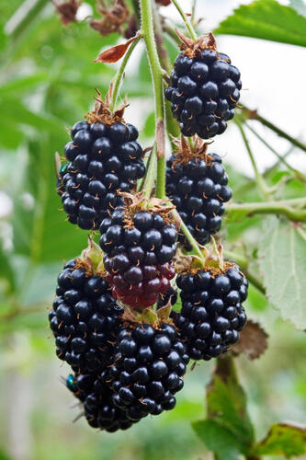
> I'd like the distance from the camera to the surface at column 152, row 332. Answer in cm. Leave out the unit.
18.5
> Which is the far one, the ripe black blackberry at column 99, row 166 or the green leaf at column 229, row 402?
green leaf
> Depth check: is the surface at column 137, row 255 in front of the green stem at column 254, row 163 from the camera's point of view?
Yes
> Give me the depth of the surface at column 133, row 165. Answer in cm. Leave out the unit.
18.9
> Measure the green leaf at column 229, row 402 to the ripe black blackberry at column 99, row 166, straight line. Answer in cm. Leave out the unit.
10.3
